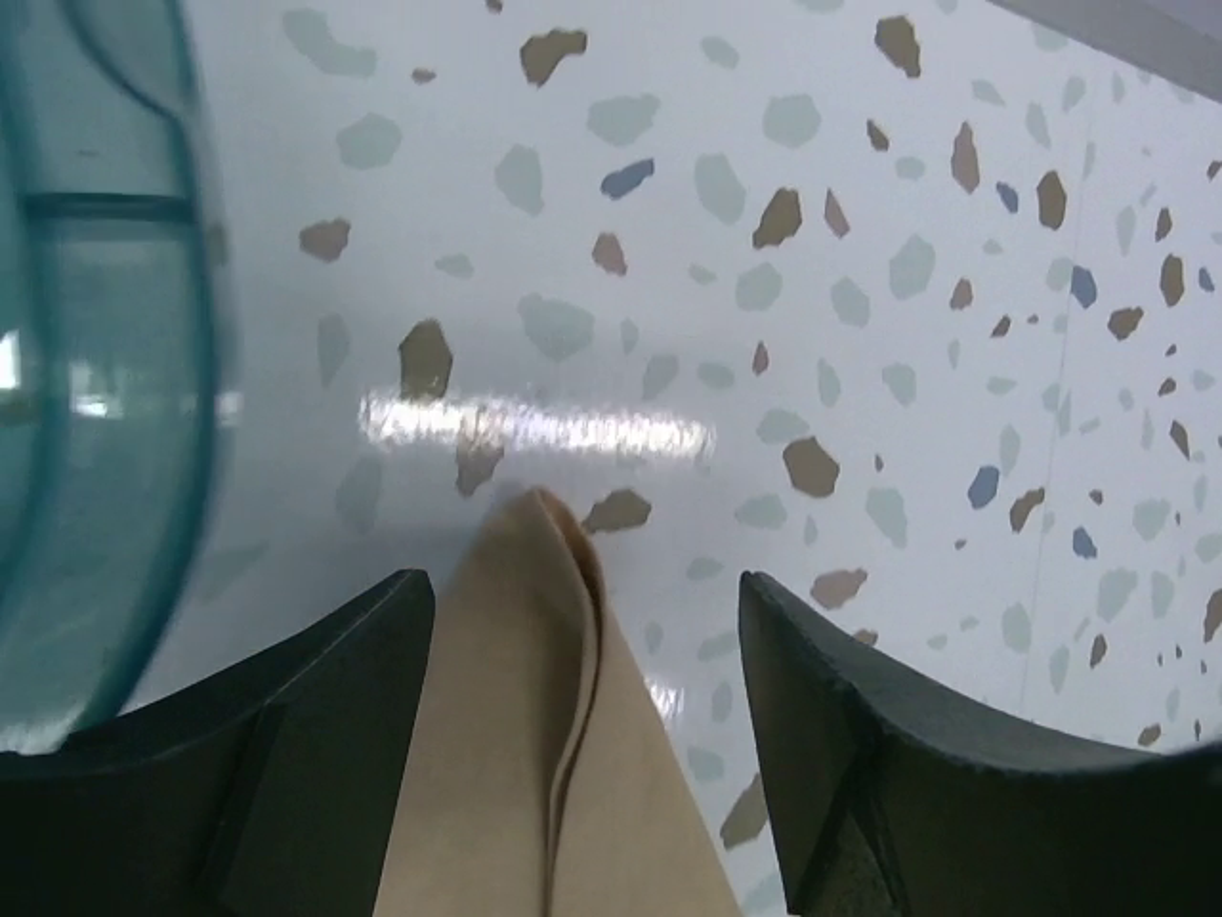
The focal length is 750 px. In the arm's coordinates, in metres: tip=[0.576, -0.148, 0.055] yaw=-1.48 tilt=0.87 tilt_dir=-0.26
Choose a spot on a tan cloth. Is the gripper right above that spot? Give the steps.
Tan cloth: pixel (545, 797)
Where the gripper would land: (533, 559)
Offset right in the image ≈ 0.004 m
Offset up in the image ≈ -0.064 m
Image right, in the arm's axes = (cos(yaw), sin(yaw)) = (cos(-1.48), sin(-1.48)) = (0.091, -0.996)
Image up, in the arm's axes = (-sin(yaw), cos(yaw)) = (0.996, 0.091)
Move = offset right × image right + offset up × image up = 0.004 × (0.091, -0.996) + (-0.064) × (0.996, 0.091) = (-0.063, -0.010) m
Target = tip + move = (0.576, -0.148) + (-0.063, -0.010) = (0.513, -0.158) m
Length of the move = √((-0.063)² + (-0.010)²) = 0.064 m
Lined up (within 0.02 m)? 0.064 ≥ 0.02, so no
